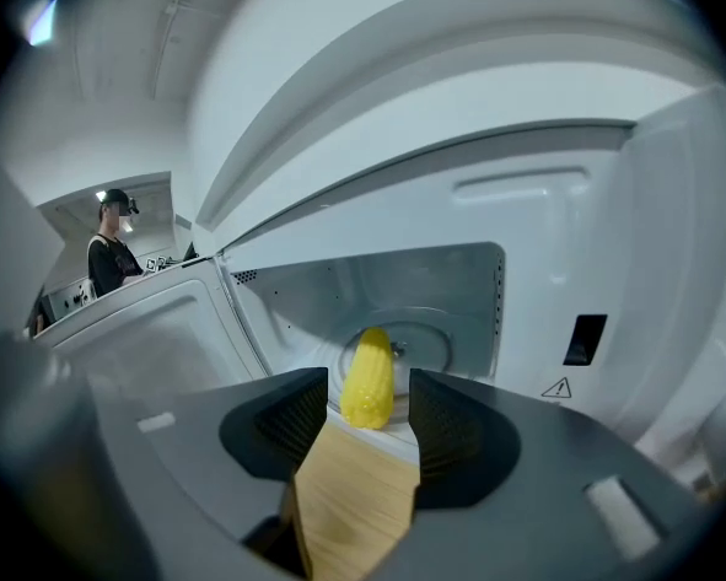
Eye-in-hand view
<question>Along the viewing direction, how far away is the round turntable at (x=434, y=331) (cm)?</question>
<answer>The camera is 29.6 cm from the round turntable at (x=434, y=331).</answer>
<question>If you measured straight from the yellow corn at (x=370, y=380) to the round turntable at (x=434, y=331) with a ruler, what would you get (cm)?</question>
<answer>About 16.7 cm apart.</answer>
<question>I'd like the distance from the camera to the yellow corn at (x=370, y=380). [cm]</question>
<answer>Its depth is about 17.4 cm.</answer>
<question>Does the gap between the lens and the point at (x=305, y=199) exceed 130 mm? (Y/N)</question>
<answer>N</answer>
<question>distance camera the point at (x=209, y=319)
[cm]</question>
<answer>The point at (x=209, y=319) sits about 20.7 cm away.</answer>
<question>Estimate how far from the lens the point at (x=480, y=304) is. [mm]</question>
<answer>Estimated at 295 mm.</answer>
